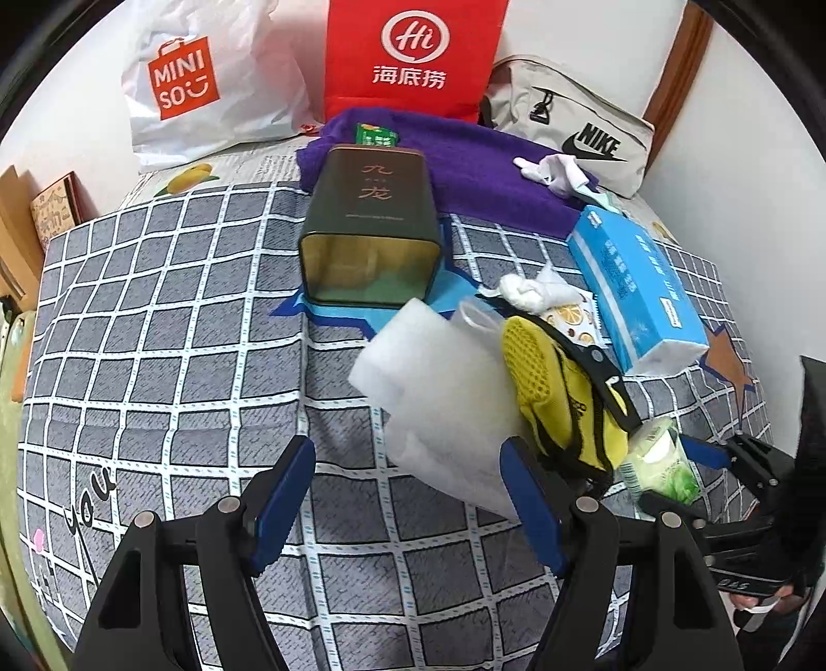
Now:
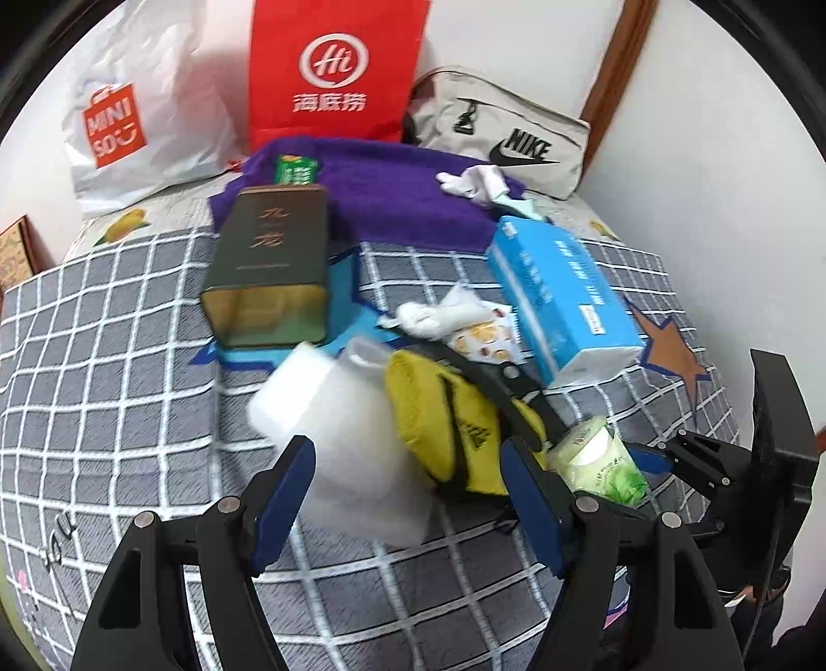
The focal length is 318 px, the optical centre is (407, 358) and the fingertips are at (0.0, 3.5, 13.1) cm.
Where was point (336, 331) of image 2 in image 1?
[433, 296]
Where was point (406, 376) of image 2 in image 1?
[527, 340]
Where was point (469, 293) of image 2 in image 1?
[556, 275]
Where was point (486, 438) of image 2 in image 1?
[583, 413]
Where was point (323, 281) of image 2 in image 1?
[437, 240]
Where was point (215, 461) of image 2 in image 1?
[302, 419]
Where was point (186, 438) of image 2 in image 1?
[267, 392]
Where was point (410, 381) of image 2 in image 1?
[533, 346]
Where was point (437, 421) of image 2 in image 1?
[559, 388]
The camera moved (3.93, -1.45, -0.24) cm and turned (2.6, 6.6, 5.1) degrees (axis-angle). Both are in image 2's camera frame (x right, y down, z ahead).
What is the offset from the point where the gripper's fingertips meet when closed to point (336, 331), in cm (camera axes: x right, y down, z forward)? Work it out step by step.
Same point in image 1: (433, 296)
Lens distortion: small
With the camera's turn undone = (433, 296) rotated by (-2.6, -6.6, -5.1) degrees = (391, 311)
Shift in x = 391 - 336 = 55 px
Pixels from centre = 391 - 407 = -16 px
Depth = (focal length · move right - pixels from centre · move ahead) / shift = (318 · 3.93 - (-16) · (-0.24)) / 55 = (1249.74 - 3.84) / 55 = 1245.9 / 55 = 22.7 cm
Right of the camera = (x - centre x) · depth / focal length = (336 - 407) · 22.7 / 318 = -5.1 cm
Down from the camera = (y - centre y) · depth / focal length = (331 - 358) · 22.7 / 318 = -1.9 cm
Offset = (right, down, depth) - fingertips = (-5.1, -1.9, 22.7) - (0.0, 3.5, 13.1) = (-5.1, -5.4, 9.6) cm
Between the fingers? no
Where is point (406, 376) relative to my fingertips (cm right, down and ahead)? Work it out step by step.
Same point in image 1: (527, 340)
Lens distortion: too large to triangulate
Depth by eye ≈ 15.1 cm
Right of the camera = (x - centre x) · depth / focal length = (406 - 407) · 15.1 / 318 = 0.0 cm
Down from the camera = (y - centre y) · depth / focal length = (376 - 358) · 15.1 / 318 = 0.9 cm
Offset = (right, down, depth) - fingertips = (0.0, 0.9, 15.1) - (0.0, 3.5, 13.1) = (0.0, -2.6, 2.0) cm
Between the fingers? no
